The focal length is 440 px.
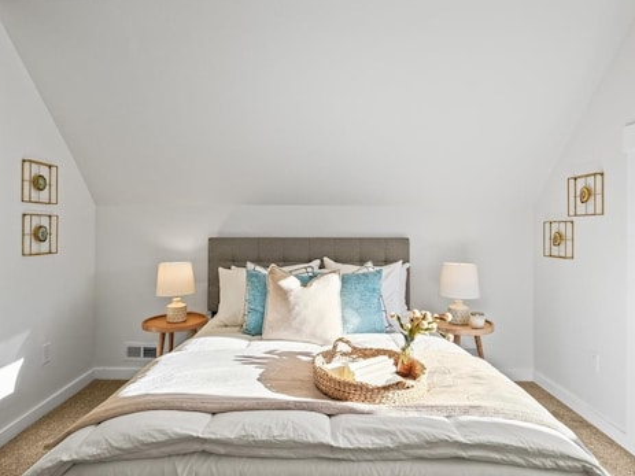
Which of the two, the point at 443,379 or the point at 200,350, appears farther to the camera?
the point at 200,350

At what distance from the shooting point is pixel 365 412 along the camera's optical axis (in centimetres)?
165

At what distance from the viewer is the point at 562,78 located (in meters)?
2.82

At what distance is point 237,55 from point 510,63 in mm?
1712

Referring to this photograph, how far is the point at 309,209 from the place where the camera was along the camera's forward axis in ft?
12.1

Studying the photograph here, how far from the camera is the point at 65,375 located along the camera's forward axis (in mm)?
3262

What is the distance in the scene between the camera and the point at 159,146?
3217mm

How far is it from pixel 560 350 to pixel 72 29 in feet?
13.0

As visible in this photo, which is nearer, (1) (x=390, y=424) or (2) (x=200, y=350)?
(1) (x=390, y=424)

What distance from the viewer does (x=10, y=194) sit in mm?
2587

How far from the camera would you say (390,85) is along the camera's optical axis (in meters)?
2.85

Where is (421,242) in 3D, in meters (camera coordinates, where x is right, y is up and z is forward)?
(0.87, -0.03, 3.69)

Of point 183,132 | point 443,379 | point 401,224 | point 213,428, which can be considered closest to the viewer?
point 213,428

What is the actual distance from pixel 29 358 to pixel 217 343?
4.34 feet

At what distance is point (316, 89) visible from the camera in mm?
2871

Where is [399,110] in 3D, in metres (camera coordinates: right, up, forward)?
(0.57, 0.88, 3.00)

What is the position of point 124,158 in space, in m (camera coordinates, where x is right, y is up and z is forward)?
(-1.48, 0.61, 3.29)

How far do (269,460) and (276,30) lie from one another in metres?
2.25

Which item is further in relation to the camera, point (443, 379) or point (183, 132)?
point (183, 132)

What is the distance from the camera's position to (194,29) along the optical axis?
2550mm

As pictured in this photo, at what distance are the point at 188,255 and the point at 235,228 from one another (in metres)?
0.45

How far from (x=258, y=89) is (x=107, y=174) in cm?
146

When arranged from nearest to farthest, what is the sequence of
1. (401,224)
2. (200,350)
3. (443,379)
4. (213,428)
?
1. (213,428)
2. (443,379)
3. (200,350)
4. (401,224)
